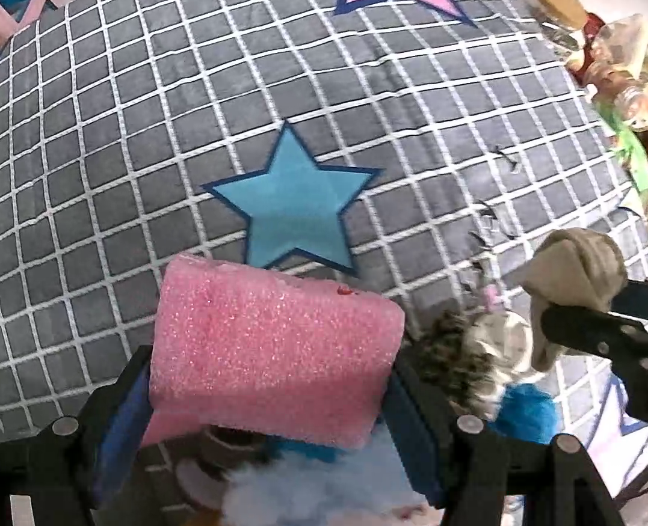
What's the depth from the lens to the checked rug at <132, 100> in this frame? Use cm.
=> 27.7 cm.
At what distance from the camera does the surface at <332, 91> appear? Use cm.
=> 29.2 cm.
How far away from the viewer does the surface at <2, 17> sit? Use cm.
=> 59.3 cm.
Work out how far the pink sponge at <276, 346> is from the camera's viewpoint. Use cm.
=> 9.6 cm.
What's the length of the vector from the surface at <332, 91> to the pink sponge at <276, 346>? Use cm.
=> 26.0 cm.
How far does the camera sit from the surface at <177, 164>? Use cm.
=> 27.2 cm.
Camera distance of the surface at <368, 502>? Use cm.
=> 16.8 cm.
